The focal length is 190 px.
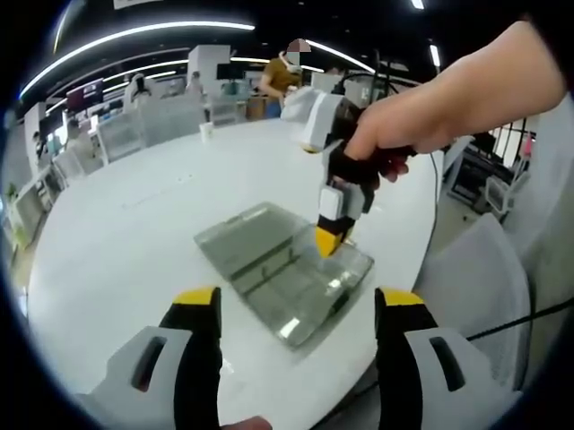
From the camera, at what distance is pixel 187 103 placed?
3.192 ft

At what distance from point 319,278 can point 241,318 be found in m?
0.129

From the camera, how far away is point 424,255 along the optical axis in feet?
1.031

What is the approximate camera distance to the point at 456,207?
6.823 feet

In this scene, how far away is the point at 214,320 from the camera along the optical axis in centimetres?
7.6

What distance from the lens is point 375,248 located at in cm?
33.0

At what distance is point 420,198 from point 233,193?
21.36 inches

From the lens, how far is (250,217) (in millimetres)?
352

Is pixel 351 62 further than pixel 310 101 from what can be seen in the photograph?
Yes

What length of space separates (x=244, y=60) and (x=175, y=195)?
5.756 meters

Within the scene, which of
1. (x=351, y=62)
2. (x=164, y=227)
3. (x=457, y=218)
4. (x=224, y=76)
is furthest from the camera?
(x=351, y=62)

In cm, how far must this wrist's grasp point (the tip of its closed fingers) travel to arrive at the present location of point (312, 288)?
15.2

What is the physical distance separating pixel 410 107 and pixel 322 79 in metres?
1.174

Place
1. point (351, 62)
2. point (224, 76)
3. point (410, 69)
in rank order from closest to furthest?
point (224, 76) < point (410, 69) < point (351, 62)

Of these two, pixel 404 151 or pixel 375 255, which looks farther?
pixel 375 255

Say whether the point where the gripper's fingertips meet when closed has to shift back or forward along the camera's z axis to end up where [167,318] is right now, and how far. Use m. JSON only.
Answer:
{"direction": "back", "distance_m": 0.058}

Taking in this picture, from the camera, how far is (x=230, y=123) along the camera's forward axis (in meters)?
2.725

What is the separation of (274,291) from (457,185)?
3451 millimetres

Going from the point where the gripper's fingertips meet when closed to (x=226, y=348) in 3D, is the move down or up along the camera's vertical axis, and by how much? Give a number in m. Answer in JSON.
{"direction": "down", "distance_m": 0.118}

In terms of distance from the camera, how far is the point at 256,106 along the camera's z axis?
4009 millimetres

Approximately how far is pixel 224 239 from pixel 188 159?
1.634 ft

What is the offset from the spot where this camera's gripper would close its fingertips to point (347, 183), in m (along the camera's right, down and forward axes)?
(0.053, -0.075, 0.054)

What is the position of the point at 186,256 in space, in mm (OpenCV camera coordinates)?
(-186, 82, 280)

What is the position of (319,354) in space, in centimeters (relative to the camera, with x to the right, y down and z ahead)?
(2.9, 17.5, 17.8)

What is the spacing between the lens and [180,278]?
24.5cm

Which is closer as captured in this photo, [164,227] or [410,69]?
[164,227]

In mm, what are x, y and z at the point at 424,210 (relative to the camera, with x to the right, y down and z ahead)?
(365, 7, 449)
